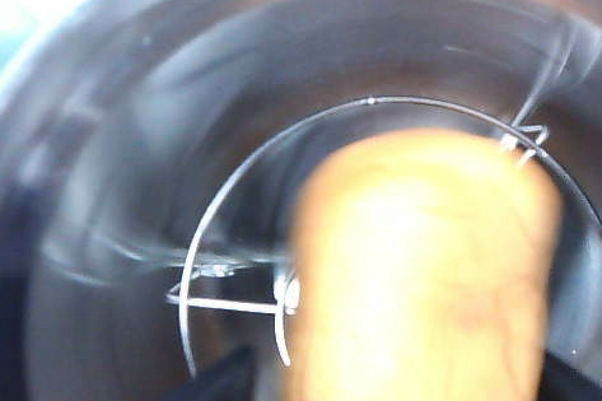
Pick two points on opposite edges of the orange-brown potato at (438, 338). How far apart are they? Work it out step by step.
True span ≈ 4.4 cm
Opposite edges: (292, 323), (543, 349)
Apparent span = √((543 - 292)² + (349 - 323)²) = 252 px
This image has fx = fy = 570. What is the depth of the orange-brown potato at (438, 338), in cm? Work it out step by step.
Depth = focal length × true span / apparent span = 570 × 4.4 / 252 = 10.0 cm
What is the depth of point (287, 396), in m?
0.095
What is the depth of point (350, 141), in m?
0.144
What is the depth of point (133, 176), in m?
0.120
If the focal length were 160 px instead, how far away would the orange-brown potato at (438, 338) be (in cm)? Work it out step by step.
Depth = focal length × true span / apparent span = 160 × 4.4 / 252 = 2.8 cm
